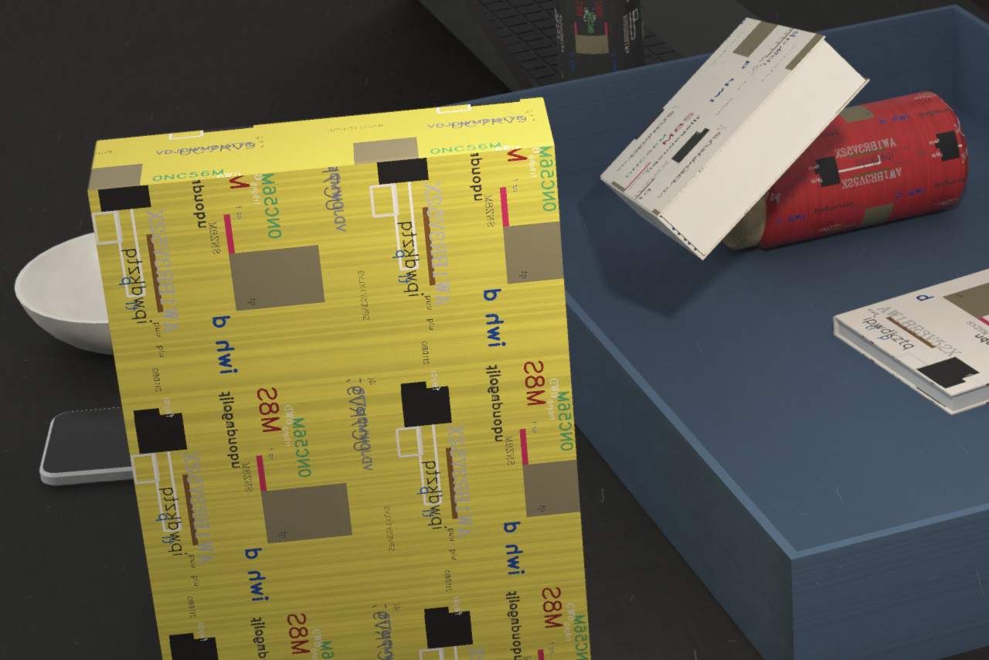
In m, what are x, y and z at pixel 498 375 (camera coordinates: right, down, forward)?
(0.002, 0.019, 1.085)

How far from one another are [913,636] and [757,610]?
0.073 m

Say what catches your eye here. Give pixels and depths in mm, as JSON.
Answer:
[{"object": "jar", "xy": [864, 173], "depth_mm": 1592}]

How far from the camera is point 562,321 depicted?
1.076 m

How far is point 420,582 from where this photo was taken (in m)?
1.128

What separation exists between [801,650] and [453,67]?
0.858m

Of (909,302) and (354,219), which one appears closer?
(354,219)

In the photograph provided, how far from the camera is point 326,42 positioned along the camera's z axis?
2.023 metres

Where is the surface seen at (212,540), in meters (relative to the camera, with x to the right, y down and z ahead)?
(-0.121, 0.090, 1.111)

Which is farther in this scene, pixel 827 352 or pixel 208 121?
pixel 208 121

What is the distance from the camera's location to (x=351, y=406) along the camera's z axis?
108.7cm

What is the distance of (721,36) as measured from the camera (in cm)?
193.6

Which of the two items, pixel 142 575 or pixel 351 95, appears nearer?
pixel 142 575

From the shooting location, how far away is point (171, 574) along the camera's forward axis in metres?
1.117

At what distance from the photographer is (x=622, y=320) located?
5.082 ft

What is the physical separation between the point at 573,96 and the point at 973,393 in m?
0.403

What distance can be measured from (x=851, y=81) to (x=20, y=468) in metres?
0.509

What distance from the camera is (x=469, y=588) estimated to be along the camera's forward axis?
1131mm
